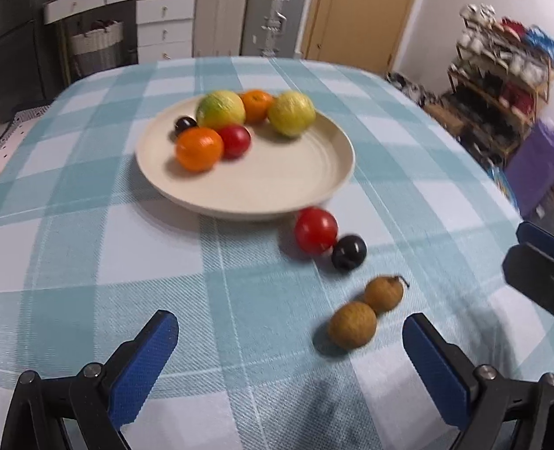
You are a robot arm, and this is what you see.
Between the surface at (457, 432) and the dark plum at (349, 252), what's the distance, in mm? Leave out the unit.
152
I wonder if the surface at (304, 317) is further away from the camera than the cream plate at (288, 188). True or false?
false
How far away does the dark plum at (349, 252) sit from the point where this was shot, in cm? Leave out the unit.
16.8
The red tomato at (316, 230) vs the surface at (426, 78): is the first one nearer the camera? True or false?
true
